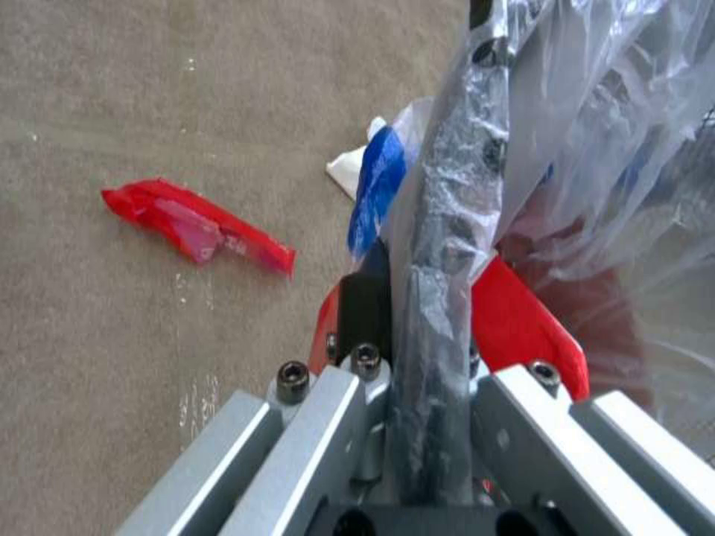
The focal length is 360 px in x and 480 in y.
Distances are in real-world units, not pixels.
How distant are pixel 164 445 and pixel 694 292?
438 mm

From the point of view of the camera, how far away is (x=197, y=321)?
1.433 ft

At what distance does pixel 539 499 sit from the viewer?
2.88 inches

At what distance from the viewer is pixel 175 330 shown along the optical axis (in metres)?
0.422

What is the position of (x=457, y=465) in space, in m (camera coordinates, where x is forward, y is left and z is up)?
(0.088, -0.025, -0.036)

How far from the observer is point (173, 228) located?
43.1 cm

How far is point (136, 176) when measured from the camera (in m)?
0.463

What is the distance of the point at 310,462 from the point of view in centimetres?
7.0

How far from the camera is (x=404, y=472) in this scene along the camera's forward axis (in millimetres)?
92

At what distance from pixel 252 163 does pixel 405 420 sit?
0.515 m

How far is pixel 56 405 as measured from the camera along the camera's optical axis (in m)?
0.348

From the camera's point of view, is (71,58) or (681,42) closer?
(681,42)

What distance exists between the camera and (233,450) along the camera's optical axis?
7.4 centimetres

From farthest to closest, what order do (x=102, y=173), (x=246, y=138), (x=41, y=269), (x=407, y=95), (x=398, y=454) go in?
(x=407, y=95), (x=246, y=138), (x=102, y=173), (x=41, y=269), (x=398, y=454)

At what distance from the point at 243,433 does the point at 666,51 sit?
0.179 metres

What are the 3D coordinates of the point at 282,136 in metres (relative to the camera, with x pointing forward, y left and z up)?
(0.606, 0.123, 0.161)

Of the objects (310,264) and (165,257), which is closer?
(165,257)

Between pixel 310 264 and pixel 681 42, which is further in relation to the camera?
pixel 310 264

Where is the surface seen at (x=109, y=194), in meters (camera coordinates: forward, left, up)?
(0.409, 0.279, 0.060)

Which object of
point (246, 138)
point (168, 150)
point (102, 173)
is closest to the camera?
point (102, 173)

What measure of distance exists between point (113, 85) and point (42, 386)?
31.1cm

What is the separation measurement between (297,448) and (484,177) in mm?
72

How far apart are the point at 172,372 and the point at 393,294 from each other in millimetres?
374
